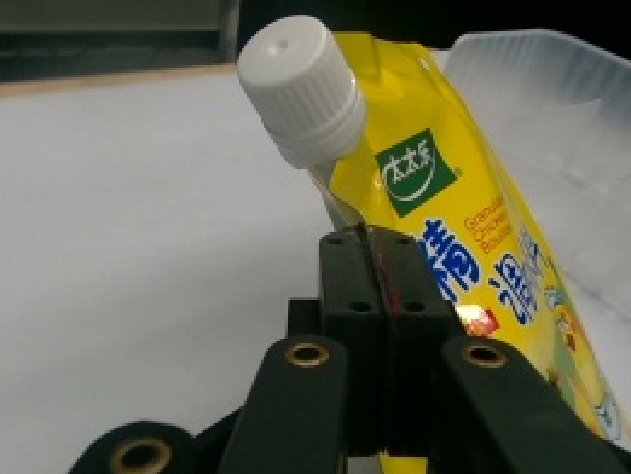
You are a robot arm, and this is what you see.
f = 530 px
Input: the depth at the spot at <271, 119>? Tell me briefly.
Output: From where the picture was taken, the spot at <271, 119> is about 5.7 inches away.
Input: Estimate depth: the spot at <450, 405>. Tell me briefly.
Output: The camera is separated from the spot at <450, 405> by 2.8 inches.
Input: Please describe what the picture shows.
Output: A black gripper is in front of a yellow pouch with a white cap and Chinese lettering, with a translucent container to the right on a white surface.
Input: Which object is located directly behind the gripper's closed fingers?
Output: The yellow pouch
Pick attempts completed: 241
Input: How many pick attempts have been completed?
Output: 241 pick attempts
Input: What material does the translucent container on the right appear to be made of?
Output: It appears to be made of plastic.
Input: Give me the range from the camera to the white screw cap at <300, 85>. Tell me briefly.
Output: The white screw cap at <300, 85> is at a depth of 5.1 inches.
